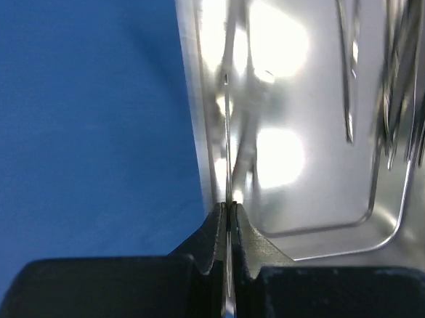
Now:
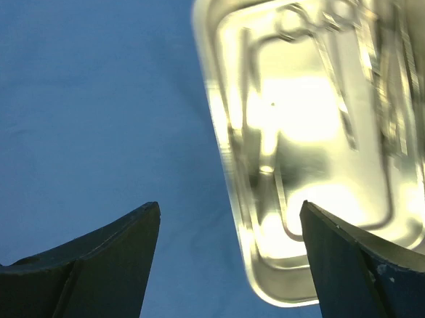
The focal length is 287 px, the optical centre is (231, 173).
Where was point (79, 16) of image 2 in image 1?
out of view
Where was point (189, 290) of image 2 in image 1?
hidden
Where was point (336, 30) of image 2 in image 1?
out of view
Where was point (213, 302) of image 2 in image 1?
hidden
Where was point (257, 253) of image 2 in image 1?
hidden
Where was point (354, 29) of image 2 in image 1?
out of view
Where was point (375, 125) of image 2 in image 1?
[373, 105]
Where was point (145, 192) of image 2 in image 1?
[56, 180]
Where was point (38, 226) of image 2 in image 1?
out of view
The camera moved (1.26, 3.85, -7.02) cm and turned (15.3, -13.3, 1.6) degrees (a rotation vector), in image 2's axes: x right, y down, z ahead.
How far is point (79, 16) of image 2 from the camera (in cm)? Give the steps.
Same point in image 1: out of view, so can't triangulate
Depth: about 23.8 cm
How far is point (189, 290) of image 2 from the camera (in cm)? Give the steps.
Same point in image 1: hidden, so can't triangulate
Depth: about 26.6 cm
